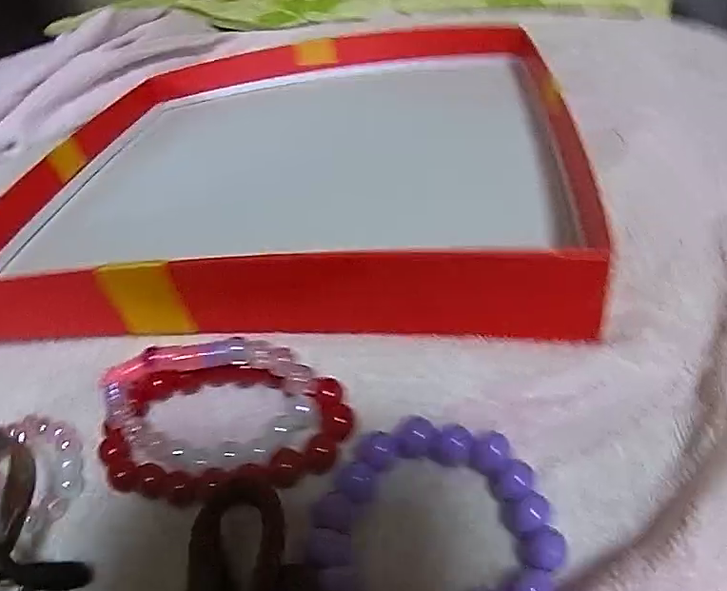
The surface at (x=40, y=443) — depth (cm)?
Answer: 16.0 centimeters
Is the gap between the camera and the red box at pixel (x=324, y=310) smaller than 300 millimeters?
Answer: yes
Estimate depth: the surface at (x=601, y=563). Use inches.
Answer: 4.3 inches
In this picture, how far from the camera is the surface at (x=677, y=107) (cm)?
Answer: 31.7 centimeters
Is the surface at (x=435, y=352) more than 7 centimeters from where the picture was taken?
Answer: yes
